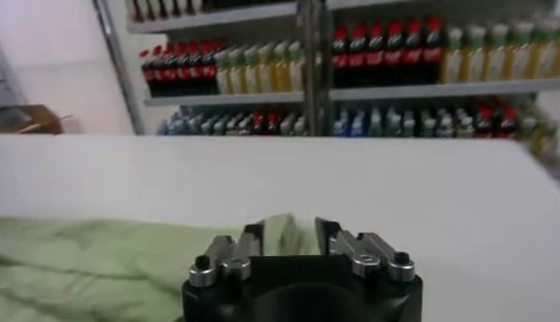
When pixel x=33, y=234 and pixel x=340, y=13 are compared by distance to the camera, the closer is pixel x=33, y=234.
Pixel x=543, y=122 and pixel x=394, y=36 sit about 643 mm from each other.
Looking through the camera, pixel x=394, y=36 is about 1178 mm away.
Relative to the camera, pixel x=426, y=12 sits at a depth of 1355 mm.
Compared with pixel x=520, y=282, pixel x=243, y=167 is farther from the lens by 292 mm.
